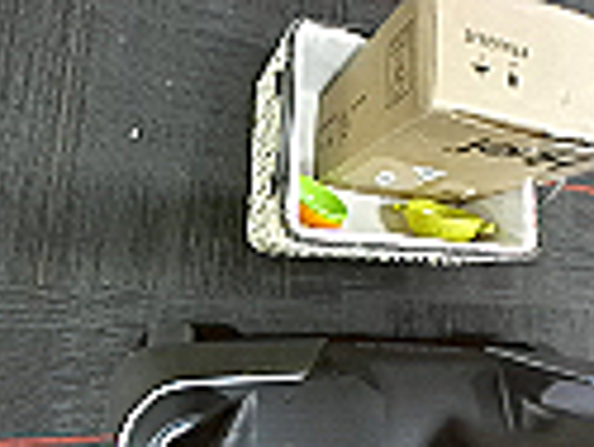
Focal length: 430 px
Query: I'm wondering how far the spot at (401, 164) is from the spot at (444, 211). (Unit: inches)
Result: The distance is about 8.5 in.
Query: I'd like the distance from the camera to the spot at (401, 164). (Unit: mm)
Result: Depth: 533 mm.
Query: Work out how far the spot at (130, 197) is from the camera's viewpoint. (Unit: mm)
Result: About 606 mm.
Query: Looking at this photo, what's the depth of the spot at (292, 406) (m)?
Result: About 0.369 m from the camera.
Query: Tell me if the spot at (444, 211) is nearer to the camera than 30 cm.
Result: no
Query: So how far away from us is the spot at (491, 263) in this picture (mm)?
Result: That's 784 mm.
